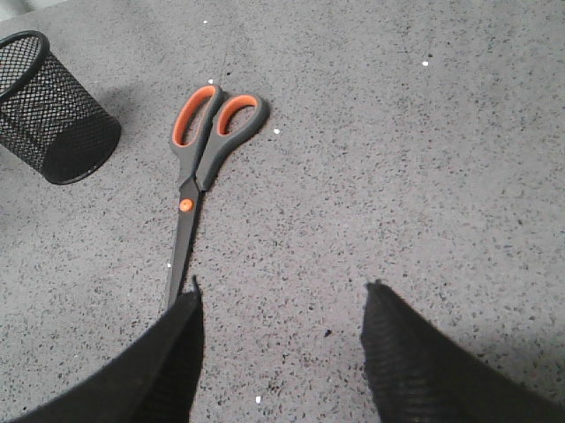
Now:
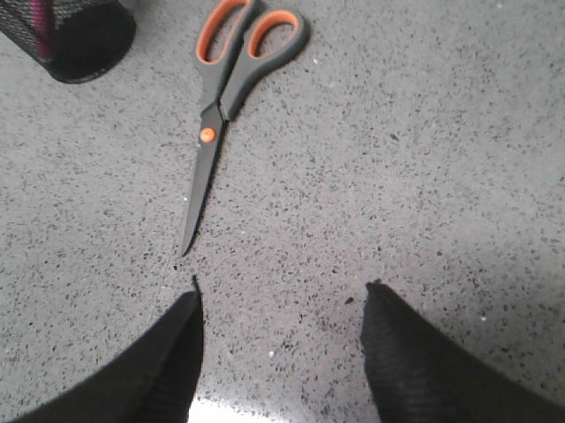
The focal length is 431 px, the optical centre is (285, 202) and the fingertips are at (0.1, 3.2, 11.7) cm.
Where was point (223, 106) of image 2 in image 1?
[199, 179]
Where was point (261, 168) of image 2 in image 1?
[237, 227]
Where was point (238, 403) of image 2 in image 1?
out of view
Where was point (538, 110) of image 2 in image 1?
[471, 139]
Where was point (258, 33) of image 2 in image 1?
[224, 116]
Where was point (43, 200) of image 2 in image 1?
[39, 289]
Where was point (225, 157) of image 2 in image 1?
[203, 222]
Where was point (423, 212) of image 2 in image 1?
[385, 241]
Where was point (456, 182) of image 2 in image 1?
[411, 210]
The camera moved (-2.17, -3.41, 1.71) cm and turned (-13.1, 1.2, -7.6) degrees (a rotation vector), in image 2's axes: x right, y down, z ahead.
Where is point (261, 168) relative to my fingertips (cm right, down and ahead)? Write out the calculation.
Same point in image 1: (237, 227)
Lens distortion: small
Without the rotation = (237, 227) rotated by (13.1, -1.2, 7.6) degrees = (231, 121)
Shift in y = 121 − 168 = -47 px
Pixels from centre = 121 − 202 = -81 px
Depth = (focal length × move down − pixels from centre × move ahead) ÷ shift = (431 × (-3.41) − (-81) × 1.71) ÷ (-47) = (-1469.71 − (-138.51)) ÷ (-47) = -1331.2 ÷ (-47) = 28.3 cm
Right of the camera = (x − centre x) × depth ÷ focal length = (261 − 285) × 28.3 ÷ 431 = -1.6 cm
Down from the camera = (y − centre y) × depth ÷ focal length = (168 − 202) × 28.3 ÷ 431 = -2.2 cm
From the fingertips = (right, down, depth) − fingertips = (-1.6, -2.2, 28.3) − (0.1, 3.2, 11.7) = (-1.7, -5.4, 16.6) cm
Between the fingers? no
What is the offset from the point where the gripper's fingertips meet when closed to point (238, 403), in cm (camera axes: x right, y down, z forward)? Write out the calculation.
Same point in image 1: out of view, so can't triangulate
Depth ≈ 22.5 cm
Right of the camera = (x − centre x) × depth ÷ focal length = (238 − 285) × 22.5 ÷ 431 = -2.5 cm
Down from the camera = (y − centre y) × depth ÷ focal length = (403 − 202) × 22.5 ÷ 431 = 10.5 cm
From the fingertips = (right, down, depth) − fingertips = (-2.5, 10.5, 22.5) − (0.1, 3.2, 11.7) = (-2.6, 7.3, 10.8) cm
Between the fingers? no
